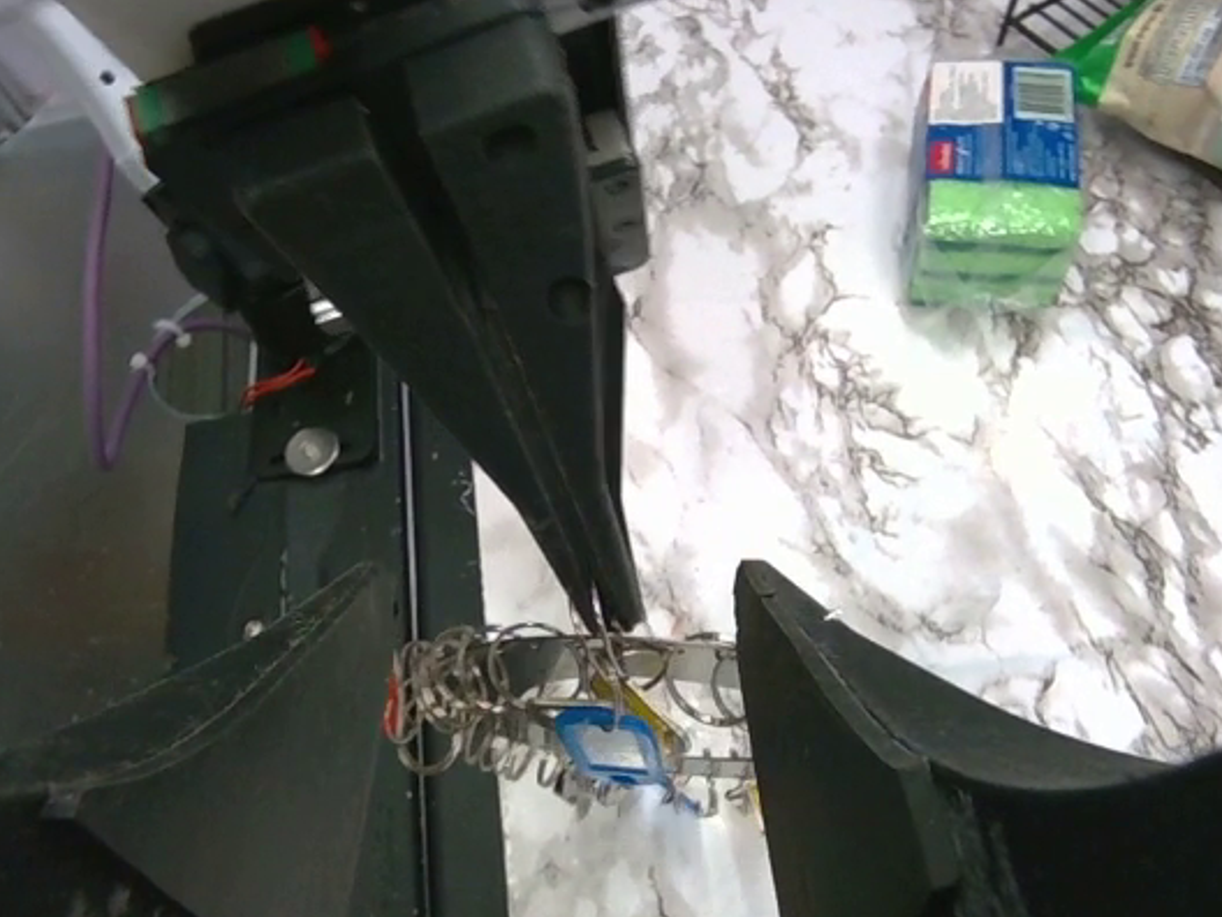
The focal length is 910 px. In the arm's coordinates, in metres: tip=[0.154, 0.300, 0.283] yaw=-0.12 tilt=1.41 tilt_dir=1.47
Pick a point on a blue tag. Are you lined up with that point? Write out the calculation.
Blue tag: pixel (609, 751)
Where the gripper would land if lowered vertically: (597, 680)
Error right in the picture: about 0.000 m
Error up in the picture: about -0.010 m
Picture right, in the arm's axes = (cos(yaw), sin(yaw)) = (cos(-0.12), sin(-0.12)) = (0.993, -0.120)
Picture up, in the arm's axes = (-sin(yaw), cos(yaw)) = (0.120, 0.993)
Move = error right * picture right + error up * picture up = 0.000 * (0.993, -0.120) + (-0.010) * (0.120, 0.993) = (-0.001, -0.010) m
Target = tip + move = (0.154, 0.300) + (-0.001, -0.010) = (0.153, 0.290) m
Distance to move = sqrt((-0.001)^2 + (-0.010)^2) = 0.010 m
Lined up (within 0.02 m)? 0.010 < 0.02, so yes
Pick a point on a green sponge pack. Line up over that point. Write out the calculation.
Green sponge pack: pixel (1000, 207)
Where the gripper would land if lowered vertically: (597, 680)
Error right in the picture: about 0.184 m
Error up in the picture: about 0.271 m
Picture right, in the arm's axes = (cos(yaw), sin(yaw)) = (cos(-0.12), sin(-0.12)) = (0.993, -0.120)
Picture up, in the arm's axes = (-sin(yaw), cos(yaw)) = (0.120, 0.993)
Move = error right * picture right + error up * picture up = 0.184 * (0.993, -0.120) + 0.271 * (0.120, 0.993) = (0.215, 0.247) m
Target = tip + move = (0.154, 0.300) + (0.215, 0.247) = (0.369, 0.547) m
Distance to move = sqrt(0.215^2 + 0.247^2) = 0.327 m
Lined up to begin with (within 0.02 m)? 0.327 >= 0.02, so no
